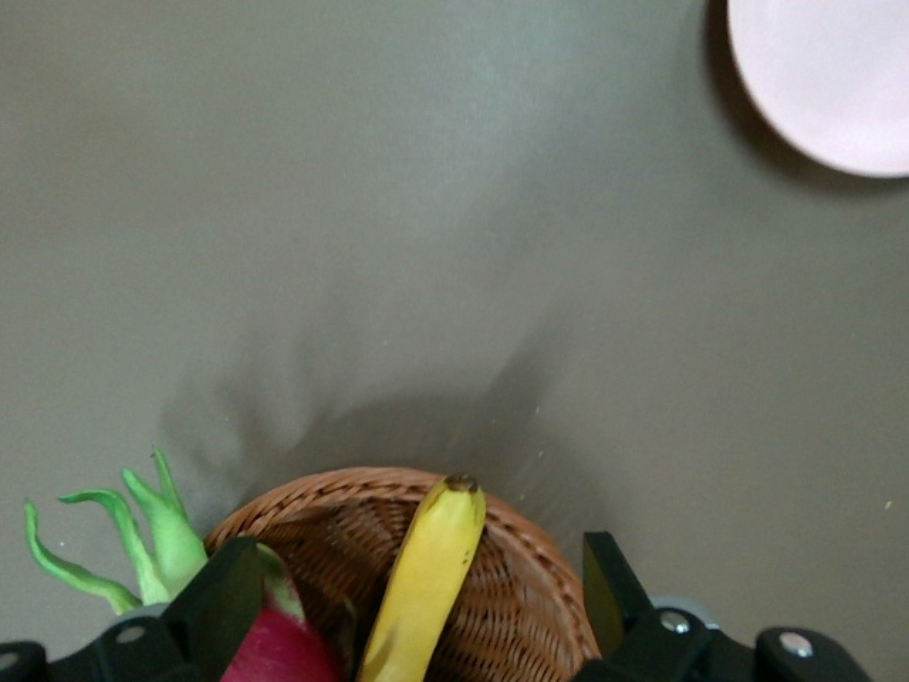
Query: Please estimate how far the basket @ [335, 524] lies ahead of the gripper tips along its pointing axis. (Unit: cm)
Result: The basket @ [335, 524]: 17.0 cm.
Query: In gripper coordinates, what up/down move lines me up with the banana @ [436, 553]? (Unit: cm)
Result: Move the gripper 4.6 cm down.
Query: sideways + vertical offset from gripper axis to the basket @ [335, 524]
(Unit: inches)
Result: Shift 2.5 in left and 2.9 in down.
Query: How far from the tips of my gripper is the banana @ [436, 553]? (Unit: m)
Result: Estimated at 0.093 m.
